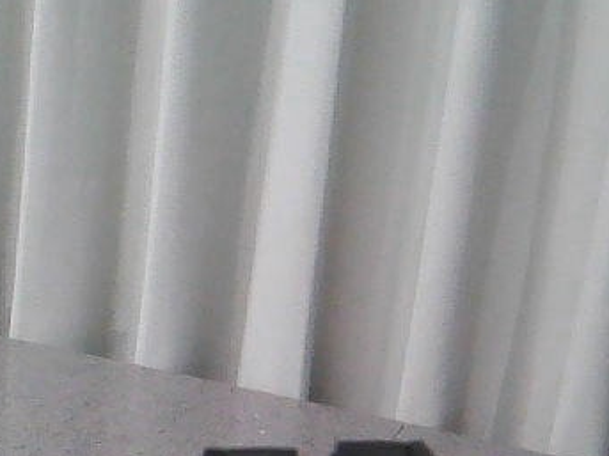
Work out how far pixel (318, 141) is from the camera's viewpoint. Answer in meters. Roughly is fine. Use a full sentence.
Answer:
The camera is separated from pixel (318, 141) by 0.75 meters.
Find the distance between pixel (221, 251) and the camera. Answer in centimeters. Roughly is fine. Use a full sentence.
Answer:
The camera sees pixel (221, 251) at a depth of 83 centimeters.
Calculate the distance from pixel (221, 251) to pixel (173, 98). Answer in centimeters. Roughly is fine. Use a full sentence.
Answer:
The real-world distance between pixel (221, 251) and pixel (173, 98) is approximately 15 centimeters.
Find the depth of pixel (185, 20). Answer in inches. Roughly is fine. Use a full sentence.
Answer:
In camera coordinates, pixel (185, 20) has a depth of 31 inches.
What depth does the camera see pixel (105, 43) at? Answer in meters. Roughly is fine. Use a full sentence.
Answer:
In this image, the depth of pixel (105, 43) is roughly 0.84 meters.
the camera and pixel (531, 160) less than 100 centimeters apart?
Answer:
Yep
